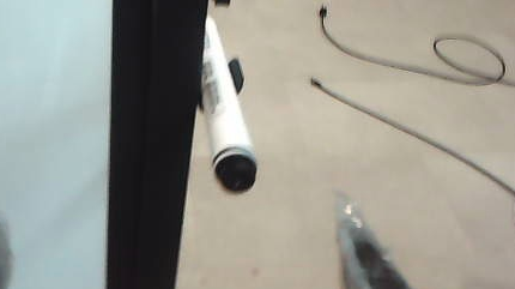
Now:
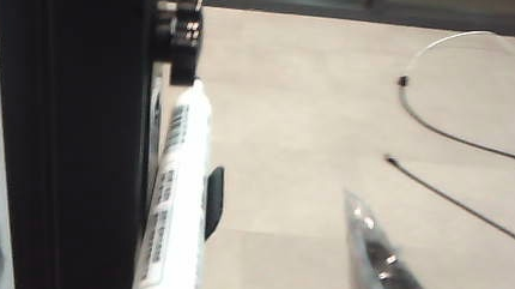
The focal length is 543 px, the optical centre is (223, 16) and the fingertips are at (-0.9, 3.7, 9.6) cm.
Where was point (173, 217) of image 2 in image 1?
[219, 83]
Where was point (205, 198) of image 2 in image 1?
[230, 75]
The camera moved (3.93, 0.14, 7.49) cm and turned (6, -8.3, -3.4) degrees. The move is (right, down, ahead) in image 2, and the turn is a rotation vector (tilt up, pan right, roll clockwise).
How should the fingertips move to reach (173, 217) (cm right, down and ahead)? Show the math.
Same point in image 1: (219, 83)
Lens distortion: small
Without the rotation = (219, 83) rotated by (-6, 8.3, 3.4) degrees = (293, 145)
Disparity in x = 293 - 173 = 120 px
Pixels from centre = 293 - 223 = 70 px
Depth = (focal length * move right - pixels from centre * move ahead) / disparity = (543 * 3.93 - 70 * 7.49) / 120 = (2133.99 - 524.3) / 120 = 1609.69 / 120 = 13.4 cm
Right of the camera = (x - centre x) * depth / focal length = (173 - 223) * 13.4 / 543 = -1.2 cm
Down from the camera = (y - centre y) * depth / focal length = (217 - 16) * 13.4 / 543 = 5.0 cm
From the fingertips = (right, down, depth) - fingertips = (-1.2, 5.0, 13.4) - (-0.9, 3.7, 9.6) = (-0.3, 1.3, 3.8) cm
If I closed now, would that point be between the fingertips? no
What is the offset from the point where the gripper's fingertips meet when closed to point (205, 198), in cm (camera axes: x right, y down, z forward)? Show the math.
Same point in image 1: (230, 75)
Lens distortion: small
Without the rotation = (230, 75) rotated by (-6, 8.3, 3.4) degrees = (305, 137)
Disparity in x = 305 - 205 = 100 px
Pixels from centre = 305 - 223 = 82 px
Depth = (focal length * move right - pixels from centre * move ahead) / disparity = (543 * 3.93 - 82 * 7.49) / 100 = (2133.99 - 614.18) / 100 = 1519.81 / 100 = 15.2 cm
Right of the camera = (x - centre x) * depth / focal length = (205 - 223) * 15.2 / 543 = -0.5 cm
Down from the camera = (y - centre y) * depth / focal length = (198 - 16) * 15.2 / 543 = 5.1 cm
From the fingertips = (right, down, depth) - fingertips = (-0.5, 5.1, 15.2) - (-0.9, 3.7, 9.6) = (0.4, 1.4, 5.6) cm
If I closed now, would that point be between the fingertips? no
